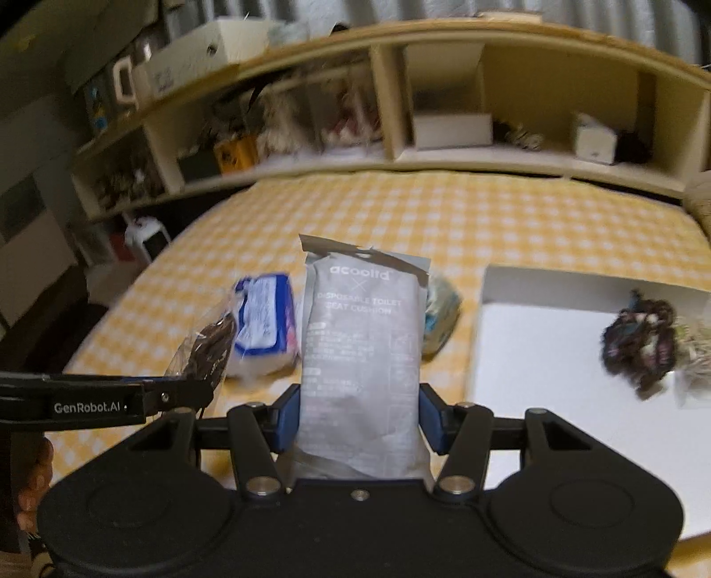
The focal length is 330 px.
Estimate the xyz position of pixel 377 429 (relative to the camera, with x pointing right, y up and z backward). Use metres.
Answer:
(0.005, -0.045, -0.119)

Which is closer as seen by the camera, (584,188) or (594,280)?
(594,280)

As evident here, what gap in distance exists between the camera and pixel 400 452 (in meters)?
0.12

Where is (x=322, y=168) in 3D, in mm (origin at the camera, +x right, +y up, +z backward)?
(-90, 310, -683)

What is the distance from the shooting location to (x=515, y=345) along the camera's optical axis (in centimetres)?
30.9

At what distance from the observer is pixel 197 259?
1.689ft

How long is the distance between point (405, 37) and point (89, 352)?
2.461 ft

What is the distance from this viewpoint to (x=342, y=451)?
0.12 m

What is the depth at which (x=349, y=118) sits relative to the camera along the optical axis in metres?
0.66

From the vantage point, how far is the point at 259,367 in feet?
1.07

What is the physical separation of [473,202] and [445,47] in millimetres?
347

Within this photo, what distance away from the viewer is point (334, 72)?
564mm

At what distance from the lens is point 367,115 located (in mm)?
625

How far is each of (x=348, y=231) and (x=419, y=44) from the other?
16.46 inches

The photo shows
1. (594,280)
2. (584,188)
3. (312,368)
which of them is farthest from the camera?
(584,188)

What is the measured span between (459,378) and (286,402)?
227 millimetres

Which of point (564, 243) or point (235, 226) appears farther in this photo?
point (235, 226)

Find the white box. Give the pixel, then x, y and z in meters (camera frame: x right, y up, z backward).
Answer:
(546,355), at (0.182, -0.047, -0.290)
